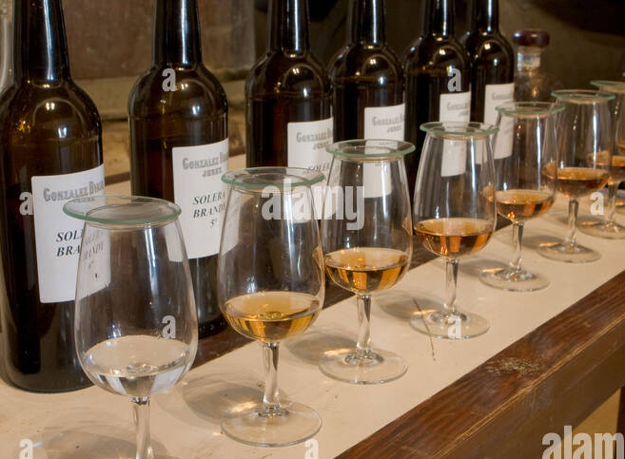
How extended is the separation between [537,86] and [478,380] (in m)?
0.89

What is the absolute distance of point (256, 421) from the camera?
0.80 metres

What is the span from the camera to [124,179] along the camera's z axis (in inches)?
63.5

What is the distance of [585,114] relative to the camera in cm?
124

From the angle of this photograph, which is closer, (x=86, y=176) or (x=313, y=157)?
(x=86, y=176)

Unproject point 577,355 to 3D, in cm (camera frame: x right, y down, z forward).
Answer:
(27, 13, 96)

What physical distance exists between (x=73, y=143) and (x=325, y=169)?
32 cm

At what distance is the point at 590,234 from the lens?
1395mm

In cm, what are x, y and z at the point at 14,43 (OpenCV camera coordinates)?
(-25, -16, 80)

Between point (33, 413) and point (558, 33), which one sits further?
point (558, 33)

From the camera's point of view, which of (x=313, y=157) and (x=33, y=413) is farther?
(x=313, y=157)

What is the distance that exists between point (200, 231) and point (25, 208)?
19 centimetres

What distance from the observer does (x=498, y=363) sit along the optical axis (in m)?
0.93

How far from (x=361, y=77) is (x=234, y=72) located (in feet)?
5.41

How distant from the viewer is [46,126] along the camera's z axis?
0.81m

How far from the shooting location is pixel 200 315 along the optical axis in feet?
3.24

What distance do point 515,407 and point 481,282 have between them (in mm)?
335

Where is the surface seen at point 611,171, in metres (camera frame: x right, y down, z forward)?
(0.43, -0.08, 1.34)

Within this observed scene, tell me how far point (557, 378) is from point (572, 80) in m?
1.95

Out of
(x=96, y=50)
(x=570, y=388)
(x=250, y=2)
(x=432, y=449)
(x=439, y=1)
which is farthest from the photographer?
(x=250, y=2)

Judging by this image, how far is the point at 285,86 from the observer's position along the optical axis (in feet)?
3.45

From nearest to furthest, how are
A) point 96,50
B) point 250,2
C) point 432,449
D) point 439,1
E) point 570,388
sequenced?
point 432,449
point 570,388
point 439,1
point 96,50
point 250,2

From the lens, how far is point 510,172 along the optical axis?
112 centimetres
